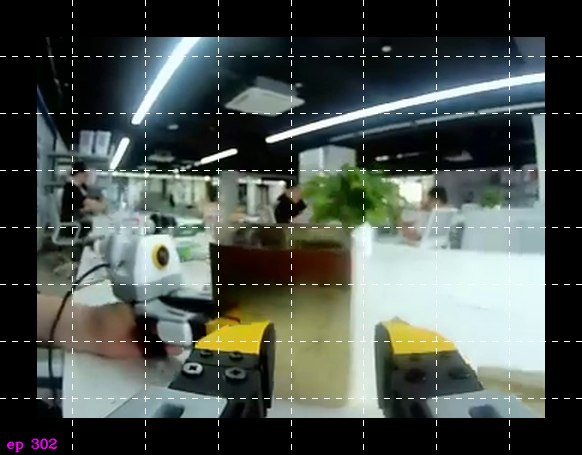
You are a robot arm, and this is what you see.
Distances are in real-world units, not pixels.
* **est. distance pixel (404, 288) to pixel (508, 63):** 3.9 m
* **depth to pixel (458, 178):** 4.6 m
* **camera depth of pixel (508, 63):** 2.6 m
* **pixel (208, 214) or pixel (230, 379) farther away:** pixel (208, 214)
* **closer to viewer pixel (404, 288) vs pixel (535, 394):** pixel (535, 394)
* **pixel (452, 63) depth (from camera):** 2.9 m
